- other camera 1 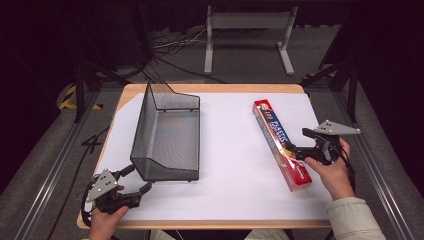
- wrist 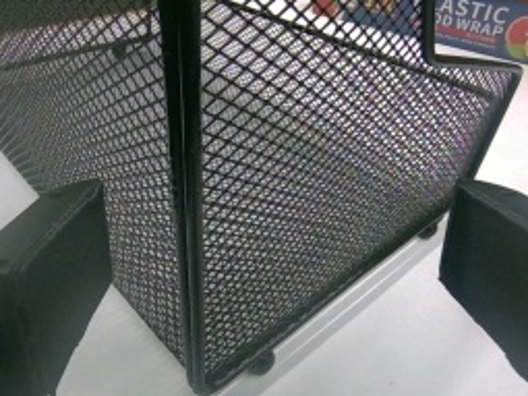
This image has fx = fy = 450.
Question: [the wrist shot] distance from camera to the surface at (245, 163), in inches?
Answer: I'd estimate 4 inches.

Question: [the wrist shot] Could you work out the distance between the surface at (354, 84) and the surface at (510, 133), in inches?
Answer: Roughly 11 inches in a straight line.

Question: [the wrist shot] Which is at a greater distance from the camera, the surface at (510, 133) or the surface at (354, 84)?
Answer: It would be the surface at (510, 133).

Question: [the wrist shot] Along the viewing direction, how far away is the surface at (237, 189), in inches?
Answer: It's roughly 4 inches from the lens.

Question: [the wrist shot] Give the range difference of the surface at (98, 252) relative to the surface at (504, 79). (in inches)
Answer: -4 inches.

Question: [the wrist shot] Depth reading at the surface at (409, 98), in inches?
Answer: Roughly 5 inches from the viewpoint.

